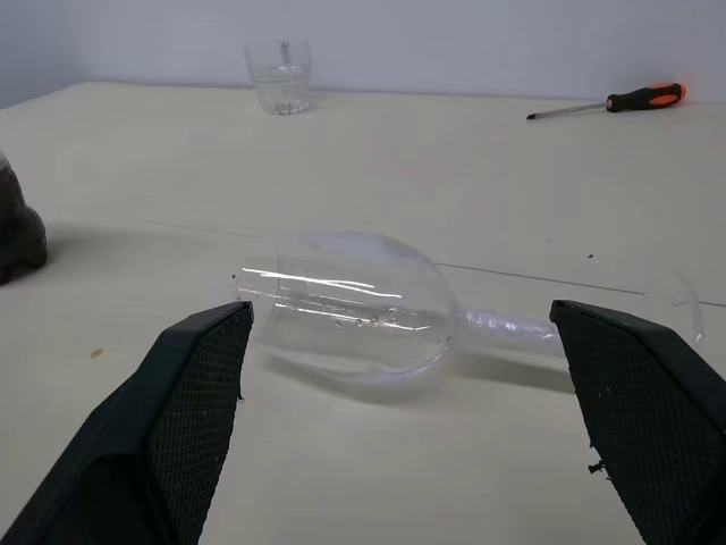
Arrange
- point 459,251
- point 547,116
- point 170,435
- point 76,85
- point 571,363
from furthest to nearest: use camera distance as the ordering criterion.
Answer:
point 76,85
point 547,116
point 459,251
point 571,363
point 170,435

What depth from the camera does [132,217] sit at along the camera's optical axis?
0.380 m

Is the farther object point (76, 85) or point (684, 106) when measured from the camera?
point (76, 85)

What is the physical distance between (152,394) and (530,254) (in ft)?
0.906

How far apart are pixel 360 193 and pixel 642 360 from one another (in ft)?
1.079

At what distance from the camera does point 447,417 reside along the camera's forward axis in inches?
7.73

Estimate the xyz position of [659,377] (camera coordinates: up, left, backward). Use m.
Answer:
(-0.016, -0.047, -0.068)

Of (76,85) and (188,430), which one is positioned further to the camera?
(76,85)

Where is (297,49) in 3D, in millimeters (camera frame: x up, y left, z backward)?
(288, 75, -580)

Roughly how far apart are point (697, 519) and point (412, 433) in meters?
0.138

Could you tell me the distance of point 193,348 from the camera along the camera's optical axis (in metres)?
0.072

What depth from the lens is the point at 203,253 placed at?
0.325 metres

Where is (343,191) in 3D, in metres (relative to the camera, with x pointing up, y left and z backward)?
(0.070, 0.011, -0.392)

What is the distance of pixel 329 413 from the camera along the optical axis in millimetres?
204

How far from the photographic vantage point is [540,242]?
30.7cm

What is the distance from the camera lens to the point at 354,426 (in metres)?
0.198

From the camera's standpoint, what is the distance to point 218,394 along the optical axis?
0.259 ft

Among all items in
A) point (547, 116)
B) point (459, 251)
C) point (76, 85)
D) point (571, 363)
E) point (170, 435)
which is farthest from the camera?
point (76, 85)

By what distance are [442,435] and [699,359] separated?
0.134m

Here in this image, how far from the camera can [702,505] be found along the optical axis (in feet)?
0.197

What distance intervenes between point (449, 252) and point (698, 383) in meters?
0.238

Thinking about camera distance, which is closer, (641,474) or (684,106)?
(641,474)

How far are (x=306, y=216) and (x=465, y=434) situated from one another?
22.2 cm
